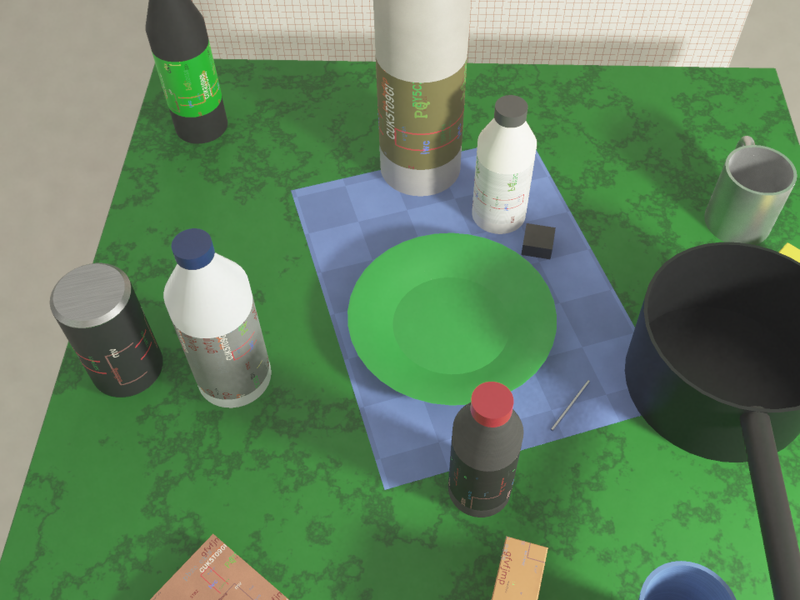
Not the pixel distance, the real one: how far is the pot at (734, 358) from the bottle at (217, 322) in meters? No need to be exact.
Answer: 0.5
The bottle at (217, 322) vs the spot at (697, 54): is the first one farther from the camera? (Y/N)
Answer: N
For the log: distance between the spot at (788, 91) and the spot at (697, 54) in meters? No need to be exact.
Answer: 1.1
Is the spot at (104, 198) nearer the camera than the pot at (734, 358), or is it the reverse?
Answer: pot at (734, 358)
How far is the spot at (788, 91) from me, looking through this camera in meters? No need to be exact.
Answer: 2.2
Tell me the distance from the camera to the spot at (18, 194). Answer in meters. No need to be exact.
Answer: 2.0
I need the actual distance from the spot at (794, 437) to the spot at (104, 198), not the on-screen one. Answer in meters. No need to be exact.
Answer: 1.6
